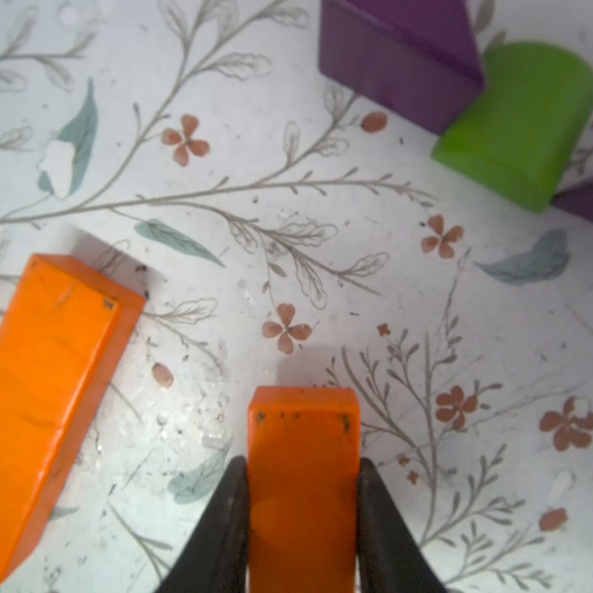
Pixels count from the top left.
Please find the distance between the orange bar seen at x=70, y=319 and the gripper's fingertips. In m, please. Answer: ~0.079 m
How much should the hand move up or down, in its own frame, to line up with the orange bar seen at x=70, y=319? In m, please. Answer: up 0.039 m
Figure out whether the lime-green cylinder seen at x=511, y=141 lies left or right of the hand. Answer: right
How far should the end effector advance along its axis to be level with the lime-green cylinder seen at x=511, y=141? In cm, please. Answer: ~2.9 cm
